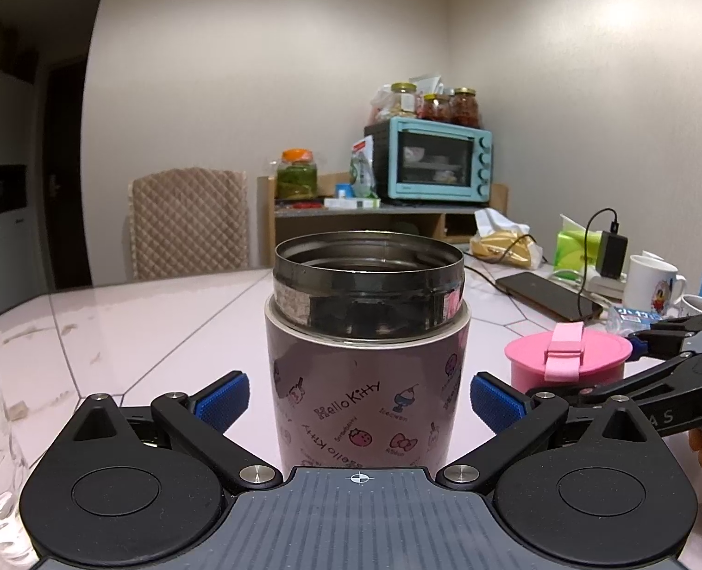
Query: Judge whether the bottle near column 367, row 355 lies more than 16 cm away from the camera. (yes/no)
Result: no
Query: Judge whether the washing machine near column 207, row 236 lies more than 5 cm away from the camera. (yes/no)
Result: I can't see the washing machine here.
